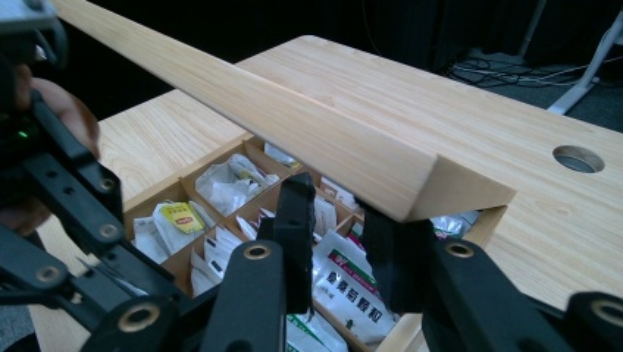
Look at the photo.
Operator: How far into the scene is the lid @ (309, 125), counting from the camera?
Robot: That's 0.064 meters.
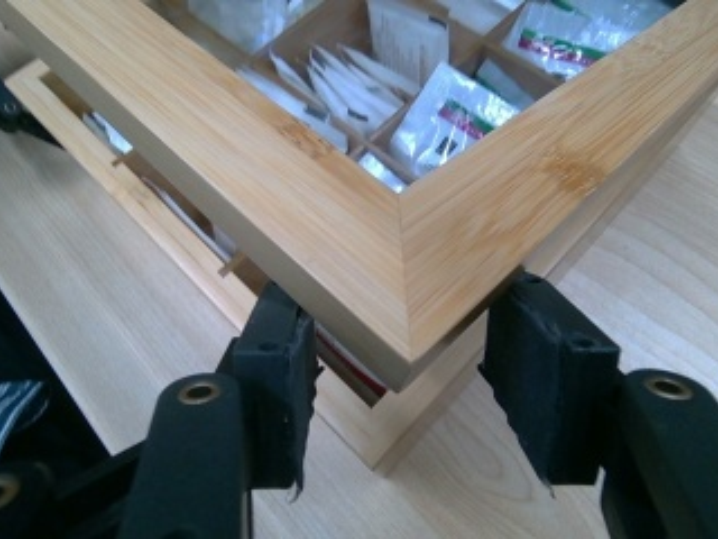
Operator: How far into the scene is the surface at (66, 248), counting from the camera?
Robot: That's 0.263 meters.
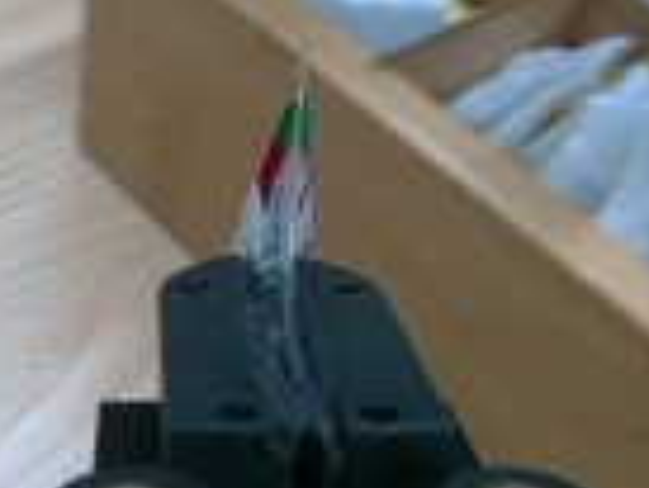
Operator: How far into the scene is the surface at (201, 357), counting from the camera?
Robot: That's 0.096 meters.
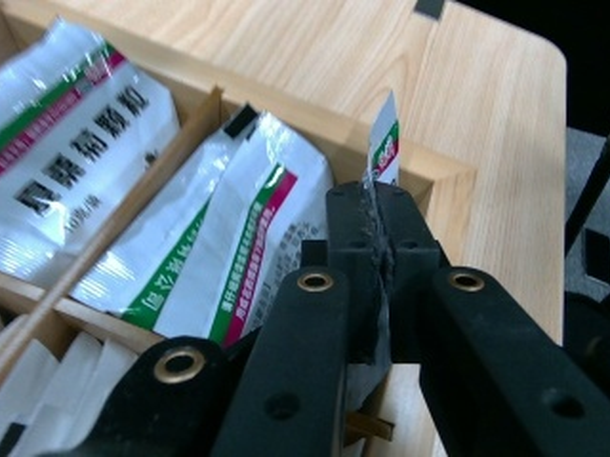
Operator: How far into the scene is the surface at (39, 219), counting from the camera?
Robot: That's 0.101 meters.
